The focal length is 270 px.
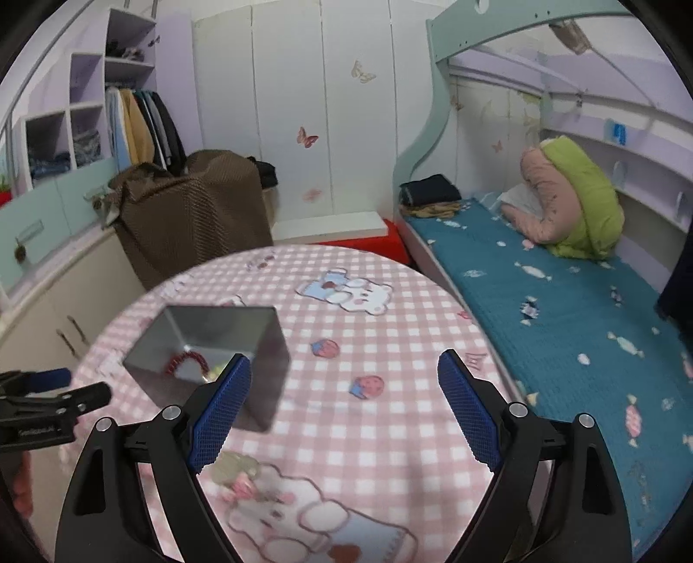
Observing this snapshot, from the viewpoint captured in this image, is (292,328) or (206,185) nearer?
(292,328)

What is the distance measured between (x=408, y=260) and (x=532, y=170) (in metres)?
0.89

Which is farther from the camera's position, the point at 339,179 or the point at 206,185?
the point at 339,179

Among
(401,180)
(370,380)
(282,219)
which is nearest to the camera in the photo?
(370,380)

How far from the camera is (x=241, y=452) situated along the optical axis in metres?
0.18

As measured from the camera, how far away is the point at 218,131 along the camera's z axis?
1274 millimetres

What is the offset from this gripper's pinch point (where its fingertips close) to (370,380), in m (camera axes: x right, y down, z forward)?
(0.026, 0.051, 0.115)

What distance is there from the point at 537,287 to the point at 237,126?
66.93 inches

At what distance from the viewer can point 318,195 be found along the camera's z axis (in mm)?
1568

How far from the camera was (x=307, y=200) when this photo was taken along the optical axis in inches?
62.24

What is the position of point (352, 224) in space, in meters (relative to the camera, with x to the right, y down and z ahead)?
(0.063, -0.360, 1.484)

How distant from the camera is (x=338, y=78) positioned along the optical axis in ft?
3.85

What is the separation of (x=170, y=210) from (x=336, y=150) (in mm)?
1013

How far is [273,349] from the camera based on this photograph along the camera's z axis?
0.732ft

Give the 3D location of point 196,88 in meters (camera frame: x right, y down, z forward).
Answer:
(-0.861, -1.190, 1.089)

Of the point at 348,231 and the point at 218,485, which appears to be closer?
the point at 218,485

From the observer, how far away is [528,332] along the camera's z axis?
0.62 m

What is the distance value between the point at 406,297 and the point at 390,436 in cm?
19.4

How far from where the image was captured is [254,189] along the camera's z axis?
1.11 m

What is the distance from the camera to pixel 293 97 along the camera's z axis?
1223 mm

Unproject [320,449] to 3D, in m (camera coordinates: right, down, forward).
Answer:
(-0.017, 0.130, 0.188)

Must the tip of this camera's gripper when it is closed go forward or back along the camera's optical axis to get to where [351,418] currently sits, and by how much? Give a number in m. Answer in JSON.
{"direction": "forward", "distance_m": 0.082}

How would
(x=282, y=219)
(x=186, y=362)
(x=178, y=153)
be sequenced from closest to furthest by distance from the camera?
(x=186, y=362) < (x=178, y=153) < (x=282, y=219)

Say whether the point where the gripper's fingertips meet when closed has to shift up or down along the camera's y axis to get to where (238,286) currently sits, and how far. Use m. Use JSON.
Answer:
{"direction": "up", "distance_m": 0.038}

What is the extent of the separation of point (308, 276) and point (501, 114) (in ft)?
5.85

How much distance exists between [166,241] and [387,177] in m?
1.26

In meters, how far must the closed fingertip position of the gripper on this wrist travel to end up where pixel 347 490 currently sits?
0.12
